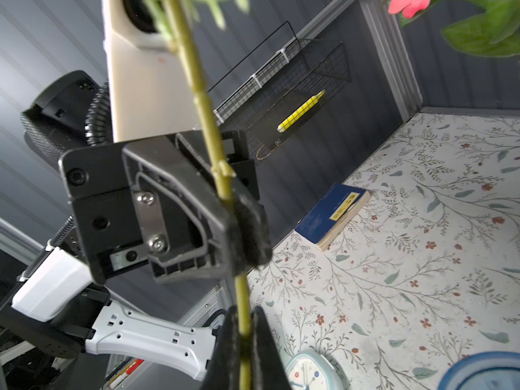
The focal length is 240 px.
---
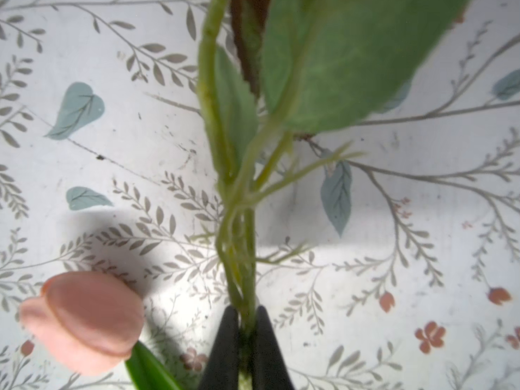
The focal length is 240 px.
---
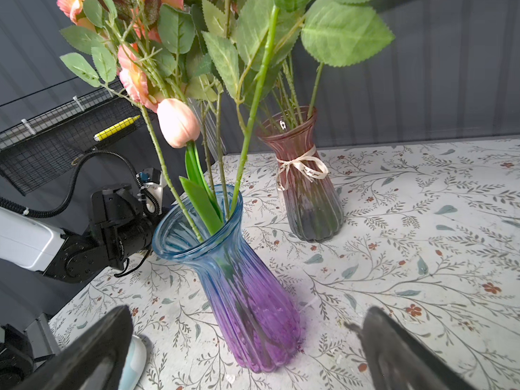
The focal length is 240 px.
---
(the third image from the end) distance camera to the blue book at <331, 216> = 0.624 meters
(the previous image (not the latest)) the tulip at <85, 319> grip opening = 0.046 meters
